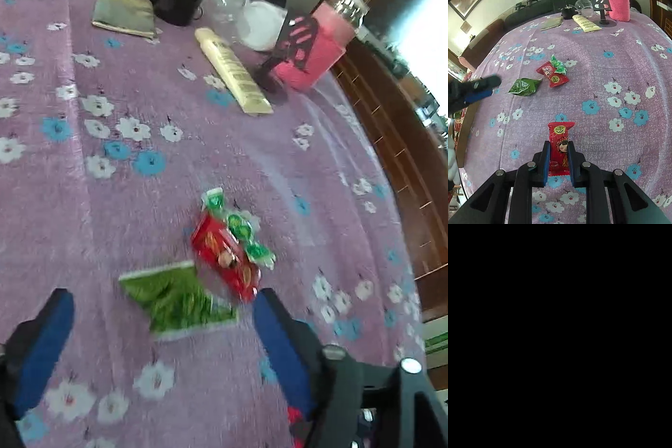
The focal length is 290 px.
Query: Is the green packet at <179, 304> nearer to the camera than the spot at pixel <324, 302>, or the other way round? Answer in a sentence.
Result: Looking at the spot at pixel <324, 302> and the green packet at <179, 304>, the camera sits closer to the green packet at <179, 304>.
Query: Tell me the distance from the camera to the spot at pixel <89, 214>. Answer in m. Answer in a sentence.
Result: In camera coordinates, the spot at pixel <89, 214> has a depth of 0.167 metres.
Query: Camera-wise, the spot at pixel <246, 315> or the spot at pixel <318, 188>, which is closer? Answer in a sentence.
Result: Comparing the spot at pixel <246, 315> with the spot at pixel <318, 188>, the nearer to the camera is the spot at pixel <246, 315>.
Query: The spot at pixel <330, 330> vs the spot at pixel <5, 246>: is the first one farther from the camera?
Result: yes
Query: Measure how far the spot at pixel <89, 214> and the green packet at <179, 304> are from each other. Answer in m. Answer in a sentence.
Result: The estimated distance from the green packet at <179, 304> to the spot at pixel <89, 214> is 0.078 metres.
